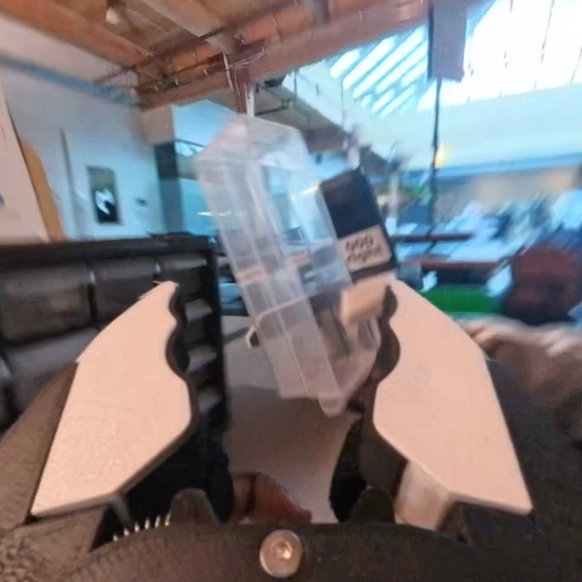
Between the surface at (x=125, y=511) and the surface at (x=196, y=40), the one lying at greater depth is the surface at (x=196, y=40).
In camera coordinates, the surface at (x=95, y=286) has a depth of 9.7 inches.
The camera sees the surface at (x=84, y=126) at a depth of 191.0 inches.
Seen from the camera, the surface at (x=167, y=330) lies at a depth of 3.8 inches.
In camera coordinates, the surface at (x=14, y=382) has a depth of 7.9 inches.
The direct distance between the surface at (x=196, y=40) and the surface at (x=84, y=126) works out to 73.4 inches.
